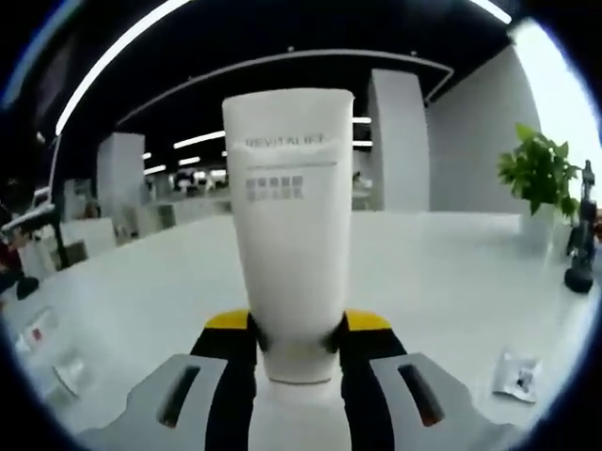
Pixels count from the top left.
What's the actual width across the white Revitalift tube at (289, 136) (centimetres)? Answer in a sentence.
=> Side to side, the width of the white Revitalift tube at (289, 136) is about 4.5 cm.
The white Revitalift tube at (289, 136) is how far from the camera (centimetres)? Answer in a sentence.
=> The white Revitalift tube at (289, 136) lies at roughly 6.5 cm from the camera.
